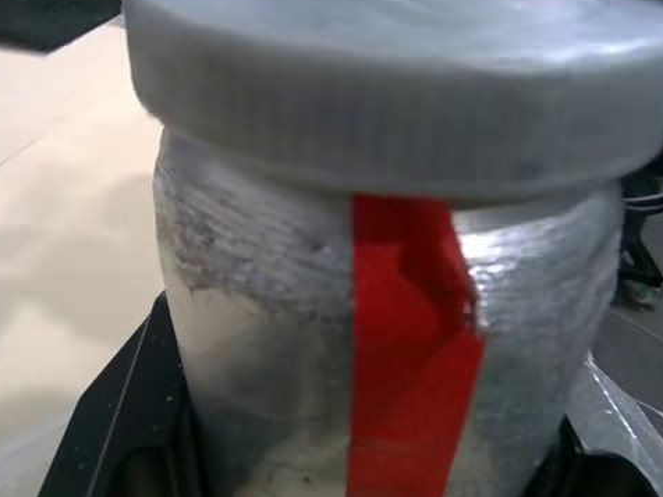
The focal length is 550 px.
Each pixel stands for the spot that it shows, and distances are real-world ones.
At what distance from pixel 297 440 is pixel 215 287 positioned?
1.8 cm

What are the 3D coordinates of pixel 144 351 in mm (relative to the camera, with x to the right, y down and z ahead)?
(-24, 13, 69)

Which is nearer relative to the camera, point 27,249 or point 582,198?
point 582,198

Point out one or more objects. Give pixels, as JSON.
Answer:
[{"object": "jar", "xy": [382, 387]}]

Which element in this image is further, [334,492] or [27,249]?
[27,249]

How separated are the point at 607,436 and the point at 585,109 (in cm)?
3.6

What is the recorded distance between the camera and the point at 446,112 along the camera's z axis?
1.96 inches

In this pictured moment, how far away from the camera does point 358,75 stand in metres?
0.05

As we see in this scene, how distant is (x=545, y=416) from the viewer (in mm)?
58

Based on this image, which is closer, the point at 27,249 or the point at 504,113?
the point at 504,113

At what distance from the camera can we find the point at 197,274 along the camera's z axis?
2.19 inches

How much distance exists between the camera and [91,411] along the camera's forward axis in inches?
2.43

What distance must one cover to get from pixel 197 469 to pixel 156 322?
20 millimetres

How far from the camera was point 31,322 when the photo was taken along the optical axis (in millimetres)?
266

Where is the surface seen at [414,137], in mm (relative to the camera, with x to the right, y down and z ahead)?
(7, -10, 51)

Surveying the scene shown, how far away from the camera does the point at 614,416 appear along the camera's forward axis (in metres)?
0.06

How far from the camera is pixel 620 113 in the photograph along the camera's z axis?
53mm

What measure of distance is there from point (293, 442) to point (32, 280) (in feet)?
0.93
